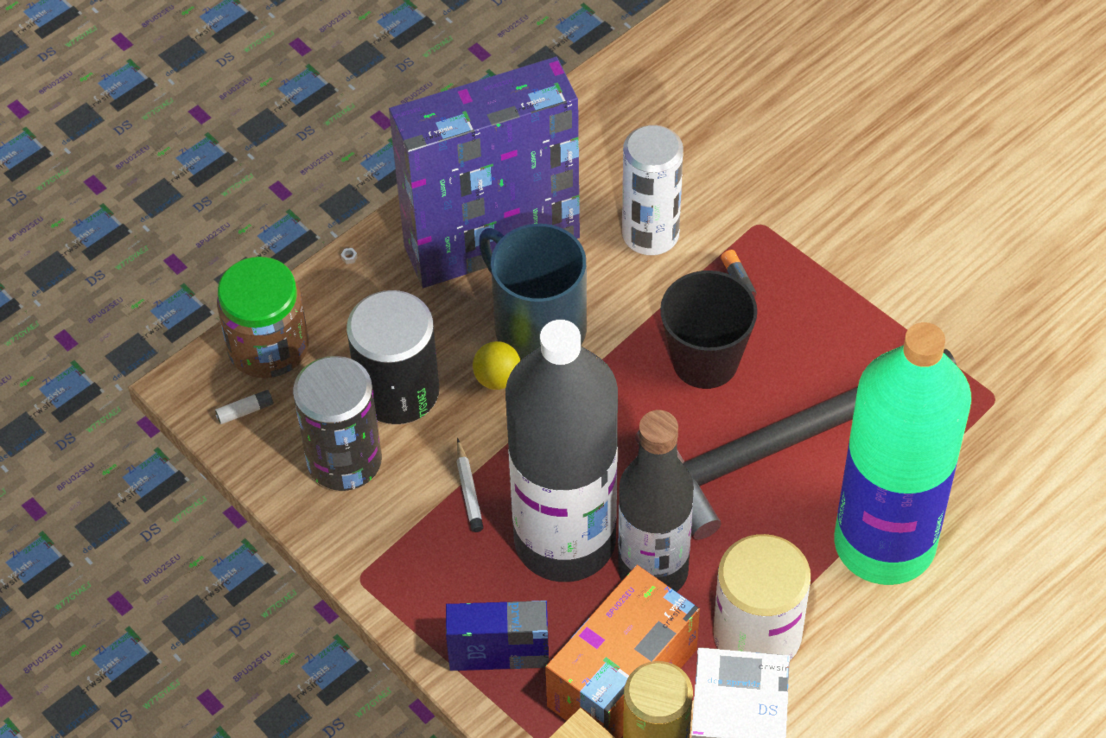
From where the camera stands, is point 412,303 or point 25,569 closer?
point 412,303

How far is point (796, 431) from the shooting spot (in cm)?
216.8

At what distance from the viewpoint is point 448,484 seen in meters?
2.172

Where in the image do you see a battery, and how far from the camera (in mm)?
(244,406), 2203 mm

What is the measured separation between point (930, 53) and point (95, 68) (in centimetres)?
145.4

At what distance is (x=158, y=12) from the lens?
352.6 cm

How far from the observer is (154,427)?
10.338 ft

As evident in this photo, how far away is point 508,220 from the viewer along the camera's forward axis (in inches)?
88.51

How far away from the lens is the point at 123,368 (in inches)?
125.98

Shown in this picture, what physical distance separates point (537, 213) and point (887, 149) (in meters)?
0.356

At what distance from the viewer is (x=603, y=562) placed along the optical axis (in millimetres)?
2118

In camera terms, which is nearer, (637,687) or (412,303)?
(637,687)

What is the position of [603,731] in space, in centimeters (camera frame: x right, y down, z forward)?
(4.0, 28.7, 197.3)

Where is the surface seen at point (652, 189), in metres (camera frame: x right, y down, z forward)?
(0.089, -0.159, 2.211)

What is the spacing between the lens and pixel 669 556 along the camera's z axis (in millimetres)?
2048

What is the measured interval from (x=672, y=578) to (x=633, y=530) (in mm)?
86

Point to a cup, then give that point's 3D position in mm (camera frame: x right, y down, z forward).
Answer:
(708, 326), at (139, -38, 2240)

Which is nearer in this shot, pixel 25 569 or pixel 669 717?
pixel 669 717

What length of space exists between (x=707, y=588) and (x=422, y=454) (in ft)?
0.918
